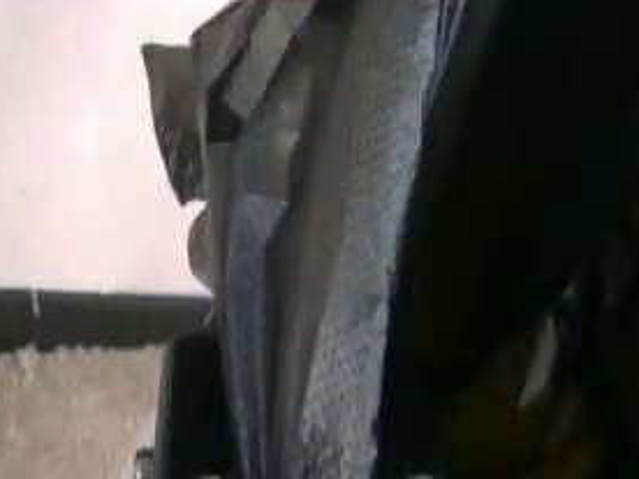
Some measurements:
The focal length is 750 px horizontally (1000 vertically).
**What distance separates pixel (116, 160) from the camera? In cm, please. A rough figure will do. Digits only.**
56

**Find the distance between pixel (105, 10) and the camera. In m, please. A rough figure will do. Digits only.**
0.47

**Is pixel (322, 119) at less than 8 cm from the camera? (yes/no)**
No.

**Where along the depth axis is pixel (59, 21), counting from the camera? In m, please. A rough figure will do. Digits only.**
0.46

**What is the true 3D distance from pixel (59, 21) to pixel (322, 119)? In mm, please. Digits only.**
403

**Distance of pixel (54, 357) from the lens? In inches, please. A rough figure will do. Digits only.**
25

